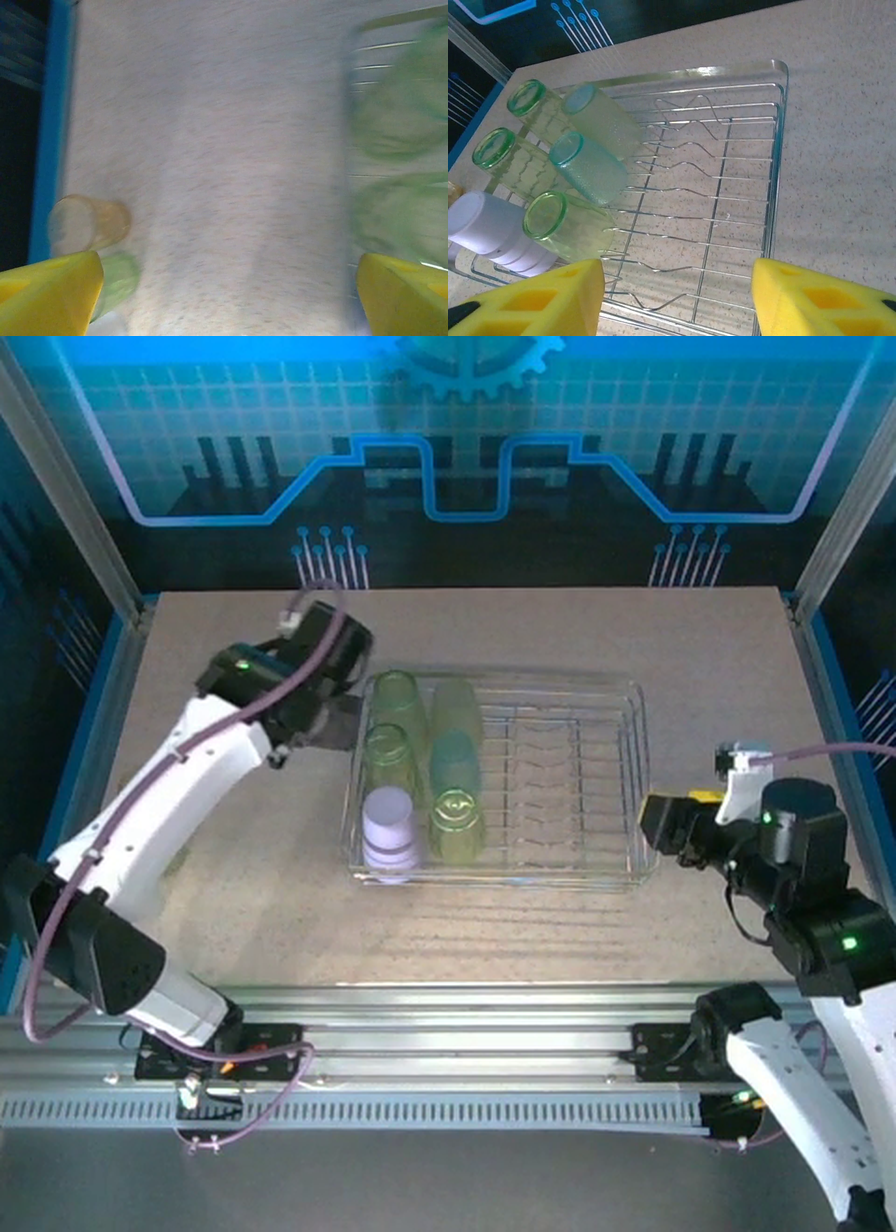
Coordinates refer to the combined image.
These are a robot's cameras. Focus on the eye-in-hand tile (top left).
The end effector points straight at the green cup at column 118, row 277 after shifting 5.5in left and 8.2in down.
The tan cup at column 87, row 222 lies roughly 10.7in from the fingertips.
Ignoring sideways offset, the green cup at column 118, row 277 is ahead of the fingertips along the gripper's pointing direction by 6.8in.
